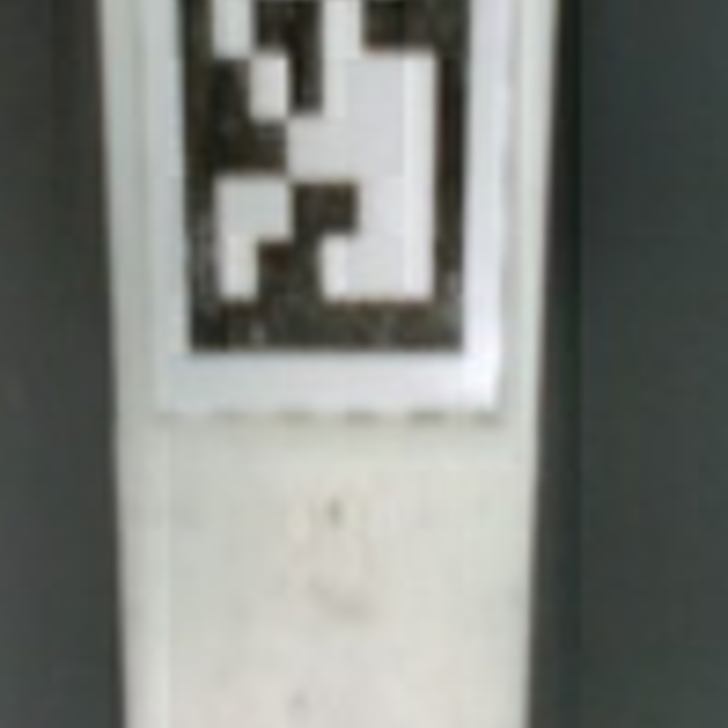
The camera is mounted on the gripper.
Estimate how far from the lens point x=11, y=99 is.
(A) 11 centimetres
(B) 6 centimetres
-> A
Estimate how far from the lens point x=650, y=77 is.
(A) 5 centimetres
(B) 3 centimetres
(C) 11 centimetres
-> C
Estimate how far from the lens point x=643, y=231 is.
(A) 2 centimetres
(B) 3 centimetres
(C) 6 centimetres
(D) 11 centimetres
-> D
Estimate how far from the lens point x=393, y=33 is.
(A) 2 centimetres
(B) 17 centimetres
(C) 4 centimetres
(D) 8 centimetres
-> D
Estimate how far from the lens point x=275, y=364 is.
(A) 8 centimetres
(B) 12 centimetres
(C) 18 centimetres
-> A
